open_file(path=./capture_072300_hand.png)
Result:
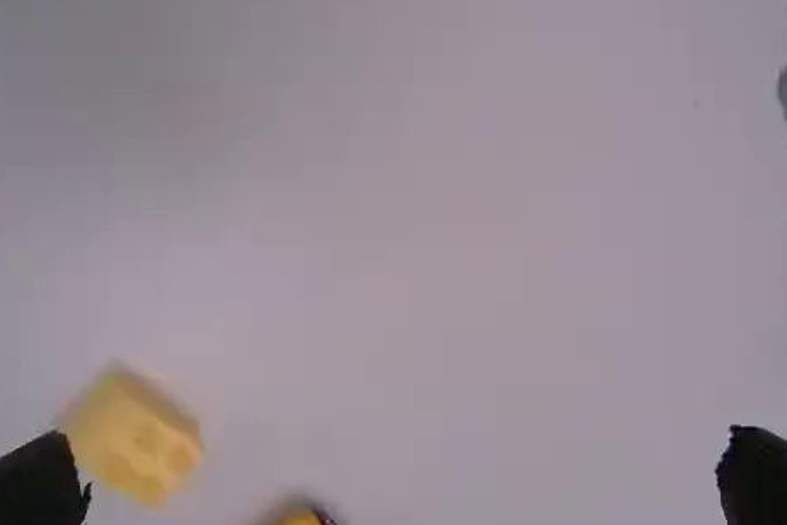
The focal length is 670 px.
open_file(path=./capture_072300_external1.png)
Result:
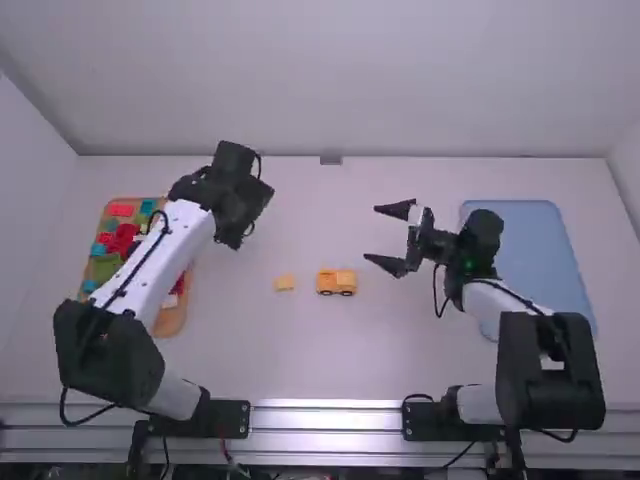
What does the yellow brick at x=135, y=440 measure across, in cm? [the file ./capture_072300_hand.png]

5.4

